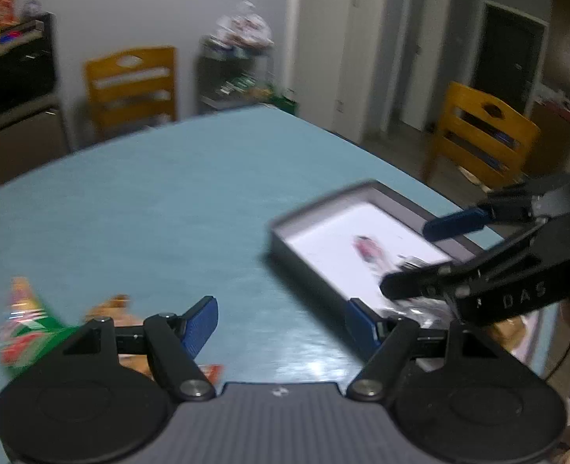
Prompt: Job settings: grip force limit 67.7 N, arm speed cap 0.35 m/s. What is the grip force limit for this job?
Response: The grip force limit is 67.7 N.

Prompt: Is it the spot at x=190, y=80 or the spot at x=339, y=107 that's farther from the camera?
Response: spot at x=339, y=107

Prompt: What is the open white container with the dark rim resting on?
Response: It is resting on the table.

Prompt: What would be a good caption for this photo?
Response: A robot's wrist camera looks across a table with a few items on it, with chairs in the background.

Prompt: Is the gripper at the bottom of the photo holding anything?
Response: No, its fingers are open and nothing can be seen held between them.

